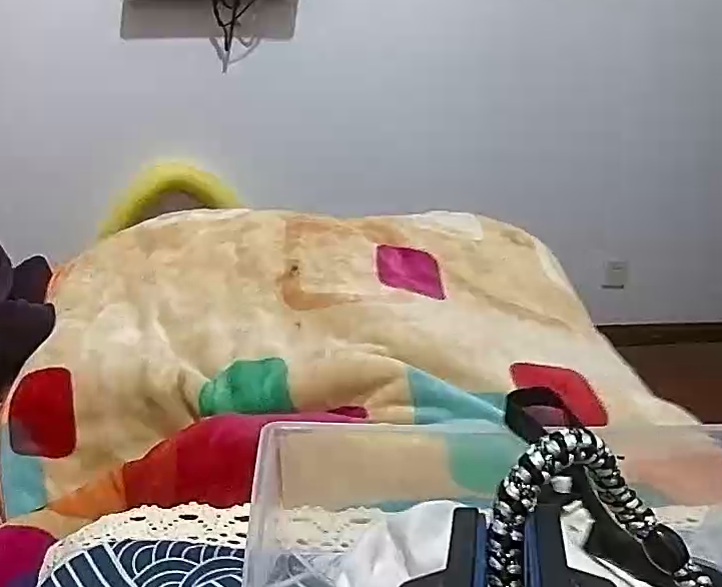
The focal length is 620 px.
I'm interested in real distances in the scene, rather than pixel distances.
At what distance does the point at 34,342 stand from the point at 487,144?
1246 mm

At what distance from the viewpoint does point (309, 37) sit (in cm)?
136.8

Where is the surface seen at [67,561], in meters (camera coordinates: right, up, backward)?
(-0.156, -0.125, -0.266)

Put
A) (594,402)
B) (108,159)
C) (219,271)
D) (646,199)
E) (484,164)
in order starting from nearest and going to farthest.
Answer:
(594,402) → (219,271) → (108,159) → (484,164) → (646,199)

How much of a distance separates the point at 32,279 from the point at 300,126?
855 mm

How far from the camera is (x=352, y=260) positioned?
0.745m

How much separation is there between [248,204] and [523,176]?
725mm

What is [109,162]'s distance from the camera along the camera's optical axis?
138.5cm

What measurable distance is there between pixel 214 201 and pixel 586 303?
1.144 meters

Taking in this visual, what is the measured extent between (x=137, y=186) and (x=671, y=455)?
4.497ft

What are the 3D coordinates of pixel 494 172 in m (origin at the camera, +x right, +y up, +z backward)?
(0.342, 0.324, -1.593)

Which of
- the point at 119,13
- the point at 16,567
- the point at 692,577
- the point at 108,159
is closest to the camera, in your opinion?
the point at 692,577

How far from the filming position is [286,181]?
4.918 ft

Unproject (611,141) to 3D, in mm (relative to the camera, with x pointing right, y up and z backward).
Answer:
(687, 448, -1616)

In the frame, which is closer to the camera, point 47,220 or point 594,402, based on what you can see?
point 594,402

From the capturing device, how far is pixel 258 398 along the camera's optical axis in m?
0.551

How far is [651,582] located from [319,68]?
1433 mm

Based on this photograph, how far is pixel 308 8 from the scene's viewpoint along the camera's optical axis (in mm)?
1340

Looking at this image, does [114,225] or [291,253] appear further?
[114,225]

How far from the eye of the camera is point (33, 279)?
0.735 metres

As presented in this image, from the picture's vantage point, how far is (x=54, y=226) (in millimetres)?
1408

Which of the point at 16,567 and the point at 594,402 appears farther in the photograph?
the point at 594,402

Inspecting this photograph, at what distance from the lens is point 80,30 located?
1.245 metres
